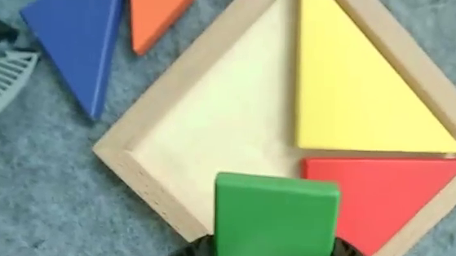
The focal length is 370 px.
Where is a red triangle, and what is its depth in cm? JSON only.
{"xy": [392, 195], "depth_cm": 15.2}
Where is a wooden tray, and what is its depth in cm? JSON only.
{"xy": [148, 183], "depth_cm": 14.5}
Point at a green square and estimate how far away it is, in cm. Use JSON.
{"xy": [276, 228], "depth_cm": 10.9}
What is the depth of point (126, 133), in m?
0.143
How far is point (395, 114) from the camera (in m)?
0.148
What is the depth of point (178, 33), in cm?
15.0
